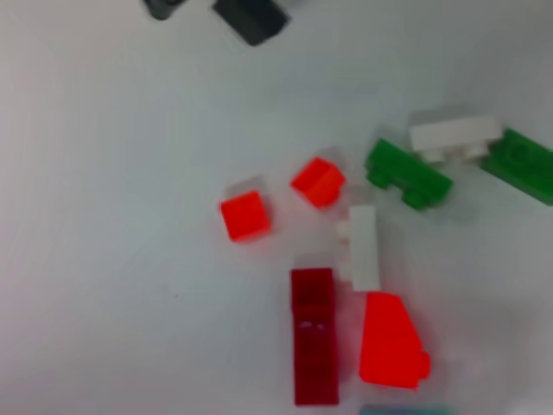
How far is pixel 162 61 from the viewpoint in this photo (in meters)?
0.218

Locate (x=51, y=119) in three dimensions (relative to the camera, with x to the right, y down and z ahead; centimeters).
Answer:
(-9.5, -3.7, 21.8)

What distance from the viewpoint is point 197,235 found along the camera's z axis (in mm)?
207

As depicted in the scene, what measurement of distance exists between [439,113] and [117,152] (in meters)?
0.130

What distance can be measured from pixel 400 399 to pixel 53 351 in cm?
13.3

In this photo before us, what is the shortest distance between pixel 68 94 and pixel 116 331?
0.099m

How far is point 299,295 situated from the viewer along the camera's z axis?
0.191m

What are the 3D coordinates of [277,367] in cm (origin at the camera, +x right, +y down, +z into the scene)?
(-0.1, 5.9, 19.7)

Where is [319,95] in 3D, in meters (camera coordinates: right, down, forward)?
(0.015, -0.046, 0.211)

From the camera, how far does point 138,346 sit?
20.2 centimetres

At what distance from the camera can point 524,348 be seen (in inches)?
7.56

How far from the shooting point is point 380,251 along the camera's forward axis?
201 millimetres

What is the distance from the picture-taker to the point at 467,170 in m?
0.203

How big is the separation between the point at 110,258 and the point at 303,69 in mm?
108

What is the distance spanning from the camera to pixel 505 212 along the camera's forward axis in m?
0.200

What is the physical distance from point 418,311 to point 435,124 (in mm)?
70

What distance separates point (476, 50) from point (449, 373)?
124 mm

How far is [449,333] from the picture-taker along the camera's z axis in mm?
195
